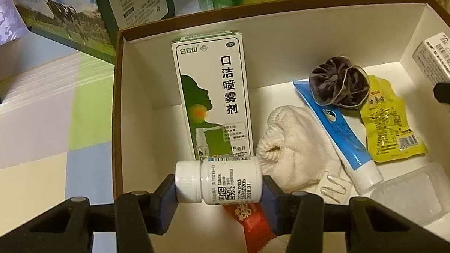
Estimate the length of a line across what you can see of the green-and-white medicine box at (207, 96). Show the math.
Actual size ≈ 5.4 cm
Edge pixels: (181, 100), (247, 92)
Size in pixels = √((247 - 181)² + (100 - 92)²) = 66 px
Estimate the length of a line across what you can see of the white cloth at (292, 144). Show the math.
Actual size ≈ 7.2 cm
Edge pixels: (278, 107), (308, 185)
Size in pixels = √((308 - 278)² + (185 - 107)²) = 84 px
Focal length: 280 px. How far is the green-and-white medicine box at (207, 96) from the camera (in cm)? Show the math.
Distance = focal length × actual size / size in pixels = 280 × 5.4 / 66 = 22.9 cm
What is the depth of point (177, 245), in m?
0.227
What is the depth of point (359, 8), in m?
0.242
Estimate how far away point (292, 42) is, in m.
0.267
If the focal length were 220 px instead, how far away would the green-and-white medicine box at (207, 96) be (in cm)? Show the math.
Distance = focal length × actual size / size in pixels = 220 × 5.4 / 66 = 18.0 cm
